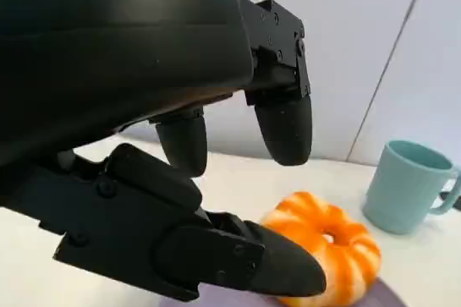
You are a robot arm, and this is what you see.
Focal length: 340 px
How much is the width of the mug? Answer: 10.9 cm or so.
